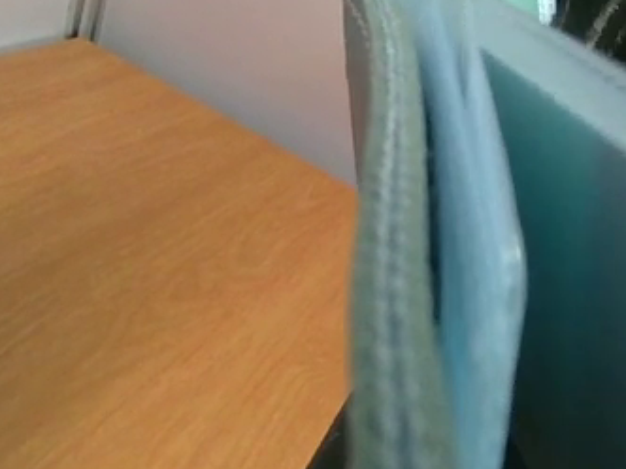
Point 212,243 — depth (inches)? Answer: 26.0 inches.
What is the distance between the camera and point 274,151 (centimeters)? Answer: 82.3 centimeters.
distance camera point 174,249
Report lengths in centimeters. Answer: 63.9 centimeters.
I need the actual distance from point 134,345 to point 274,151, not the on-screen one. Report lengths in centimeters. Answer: 33.6 centimeters.
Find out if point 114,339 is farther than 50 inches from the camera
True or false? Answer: False.
